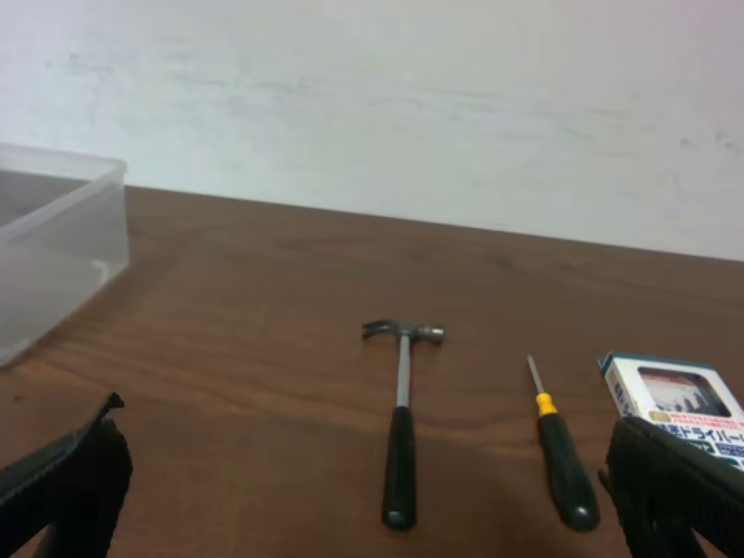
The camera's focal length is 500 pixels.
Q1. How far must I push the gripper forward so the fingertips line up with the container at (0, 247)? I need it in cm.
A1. The fingertips would draw level with the container at (0, 247) after a forward move of 21.9 cm.

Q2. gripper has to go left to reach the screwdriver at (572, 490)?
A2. No

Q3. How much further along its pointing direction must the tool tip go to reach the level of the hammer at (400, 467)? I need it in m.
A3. Projected onto the approach axis, the distance from the fingertips to the hammer at (400, 467) comes to 0.146 m.

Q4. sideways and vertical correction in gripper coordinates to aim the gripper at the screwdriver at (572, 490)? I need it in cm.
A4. The alignment correction needed for the screwdriver at (572, 490) in the gripper's own frame is 11.7 cm right and 15.5 cm down.

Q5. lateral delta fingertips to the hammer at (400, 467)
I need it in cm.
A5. The TCP must translate sideways to align with the hammer at (400, 467), by 2.1 cm right.

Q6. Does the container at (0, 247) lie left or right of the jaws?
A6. Relative to my fingers, the container at (0, 247) is on my left.

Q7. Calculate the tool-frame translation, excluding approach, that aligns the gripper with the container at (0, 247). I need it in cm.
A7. In the end effector's frame, pointing the fingers straight at the container at (0, 247) calls for a shift of 22.9 cm left and 4.2 cm down.

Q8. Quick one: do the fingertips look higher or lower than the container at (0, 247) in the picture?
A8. In the picture, the fingertips appear lower than the container at (0, 247).

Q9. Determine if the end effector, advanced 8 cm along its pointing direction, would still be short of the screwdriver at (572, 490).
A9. Yes

